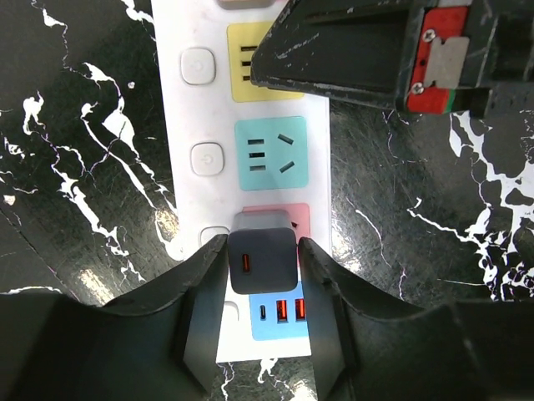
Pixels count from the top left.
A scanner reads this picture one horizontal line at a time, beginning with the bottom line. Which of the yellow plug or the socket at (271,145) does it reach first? the socket
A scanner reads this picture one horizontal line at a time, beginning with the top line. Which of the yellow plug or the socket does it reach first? the yellow plug
